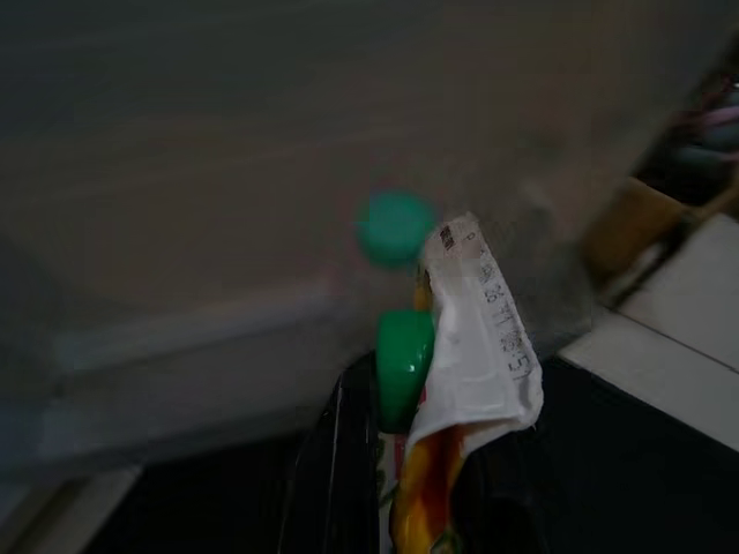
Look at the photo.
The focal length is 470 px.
**Find the distance between the green-capped pouch at pixel x=462, y=381 and pixel x=524, y=375. In centimeters, please. Roughly is fine. Say it as you would aloud.**
One centimetre

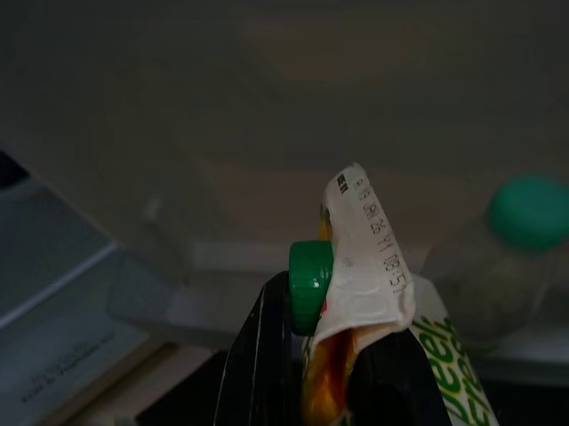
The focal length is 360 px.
**Find the distance between pixel x=257, y=360 and the green cap at pixel x=311, y=286. In centimeters, please. Roughly is fine. Say it as you would aloud.**
Two centimetres

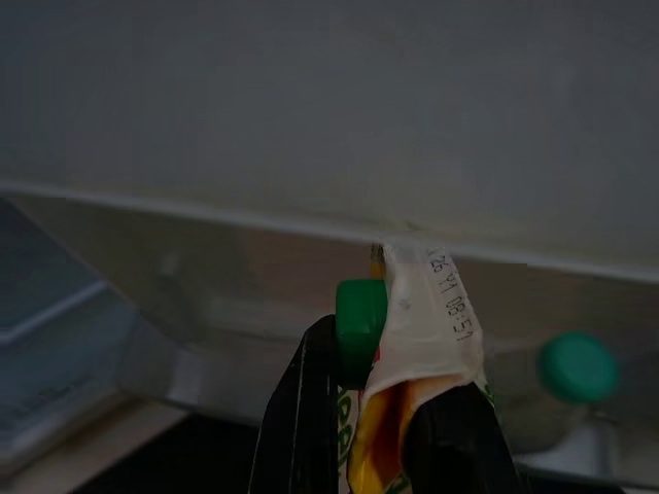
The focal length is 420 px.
**Find the distance between pixel x=402, y=289 and the green cap at pixel x=360, y=324. In centimeters, please. Roughly is fine. Say it as you would aloud.**
One centimetre

